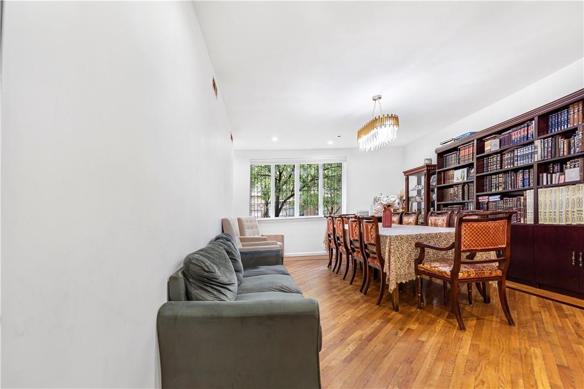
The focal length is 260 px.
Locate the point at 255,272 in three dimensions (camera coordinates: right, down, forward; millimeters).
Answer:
(-357, 768, 2598)

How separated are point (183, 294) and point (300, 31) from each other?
2331mm

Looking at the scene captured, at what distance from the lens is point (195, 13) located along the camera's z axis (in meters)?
2.16

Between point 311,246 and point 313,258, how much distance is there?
665 millimetres

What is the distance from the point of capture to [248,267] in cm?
292

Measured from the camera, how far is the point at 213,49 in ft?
8.68

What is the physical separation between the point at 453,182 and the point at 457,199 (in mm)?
336

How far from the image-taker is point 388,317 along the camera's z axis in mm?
2535

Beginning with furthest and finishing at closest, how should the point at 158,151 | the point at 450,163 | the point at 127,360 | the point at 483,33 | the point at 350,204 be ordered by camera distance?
the point at 350,204 > the point at 450,163 > the point at 483,33 > the point at 158,151 > the point at 127,360

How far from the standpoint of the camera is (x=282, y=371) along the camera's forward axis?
4.17 feet

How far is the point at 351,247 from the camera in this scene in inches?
151

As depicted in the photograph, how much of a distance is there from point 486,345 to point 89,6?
2.87 metres

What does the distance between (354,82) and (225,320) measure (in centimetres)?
313

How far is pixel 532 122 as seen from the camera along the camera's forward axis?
3.40m

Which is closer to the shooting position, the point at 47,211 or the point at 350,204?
the point at 47,211

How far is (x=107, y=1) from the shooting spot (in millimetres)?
845

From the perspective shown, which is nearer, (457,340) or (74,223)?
(74,223)

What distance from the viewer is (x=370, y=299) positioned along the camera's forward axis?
120 inches

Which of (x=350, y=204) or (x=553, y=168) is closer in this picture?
(x=553, y=168)

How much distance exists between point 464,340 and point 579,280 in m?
1.95

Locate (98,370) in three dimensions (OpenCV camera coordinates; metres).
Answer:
(-0.58, 0.53, 0.79)

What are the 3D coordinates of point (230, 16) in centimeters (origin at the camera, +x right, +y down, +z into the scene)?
(-51, -149, 221)

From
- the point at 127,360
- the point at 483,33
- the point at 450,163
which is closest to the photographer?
the point at 127,360
